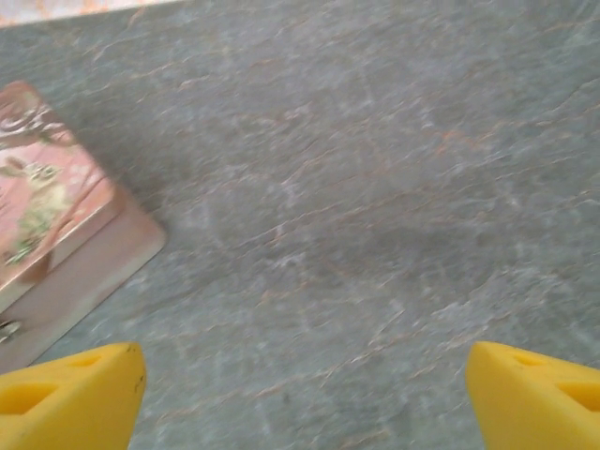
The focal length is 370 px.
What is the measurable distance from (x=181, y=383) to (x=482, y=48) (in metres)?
0.417

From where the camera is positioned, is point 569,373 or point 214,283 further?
point 214,283

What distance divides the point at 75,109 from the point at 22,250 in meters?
0.241

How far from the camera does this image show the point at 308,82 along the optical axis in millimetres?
382

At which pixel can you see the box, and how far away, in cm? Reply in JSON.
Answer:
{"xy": [47, 233], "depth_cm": 24.0}

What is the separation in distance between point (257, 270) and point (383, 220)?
0.112 meters

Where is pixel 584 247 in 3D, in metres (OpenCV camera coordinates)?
(0.212, 0.019, 0.274)

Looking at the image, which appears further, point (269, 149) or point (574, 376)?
point (269, 149)

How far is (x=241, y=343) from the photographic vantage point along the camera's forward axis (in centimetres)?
27.8

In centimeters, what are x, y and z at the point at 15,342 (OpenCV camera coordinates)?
(-21.0, 8.8, 26.4)

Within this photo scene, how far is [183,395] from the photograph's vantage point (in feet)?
0.877

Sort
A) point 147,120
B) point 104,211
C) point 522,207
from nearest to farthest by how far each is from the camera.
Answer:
1. point 104,211
2. point 522,207
3. point 147,120

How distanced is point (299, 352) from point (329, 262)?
2.86 inches

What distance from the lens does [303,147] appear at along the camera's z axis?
34.7cm

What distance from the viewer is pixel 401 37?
39.3 cm

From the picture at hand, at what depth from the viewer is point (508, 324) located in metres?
0.258

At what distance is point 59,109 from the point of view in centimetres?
41.7

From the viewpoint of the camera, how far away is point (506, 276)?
0.273 metres
